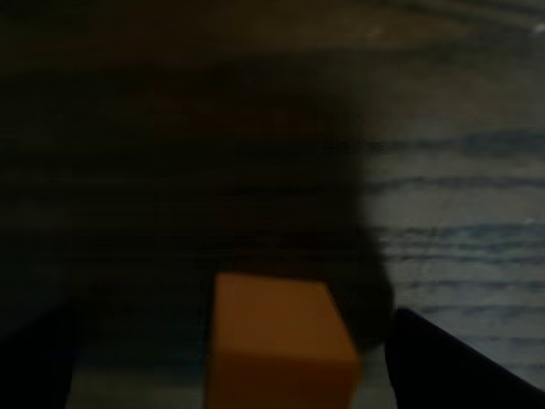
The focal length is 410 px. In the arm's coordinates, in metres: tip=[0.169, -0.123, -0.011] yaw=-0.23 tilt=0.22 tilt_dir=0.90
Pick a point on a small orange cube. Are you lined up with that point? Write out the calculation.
Small orange cube: pixel (281, 346)
Where the gripper would land: (226, 327)
Error right in the picture ~ 0.009 m
Error up in the picture ~ 0.015 m (as if seen from straight overhead; perspective puts the point's pixel below the landing spot)
Picture right, in the arm's axes = (cos(yaw), sin(yaw)) = (cos(-0.23), sin(-0.23)) = (0.974, -0.228)
Picture up, in the arm's axes = (-sin(yaw), cos(yaw)) = (0.228, 0.974)
Move = error right * picture right + error up * picture up = 0.009 * (0.974, -0.228) + 0.015 * (0.228, 0.974) = (0.012, 0.013) m
New position = tip + move = (0.169, -0.123) + (0.012, 0.013) = (0.181, -0.110) m
Distance to move = sqrt(0.012**2 + 0.013**2) = 0.018 m
Lined up (within 0.02 m)? 0.018 < 0.02, so yes
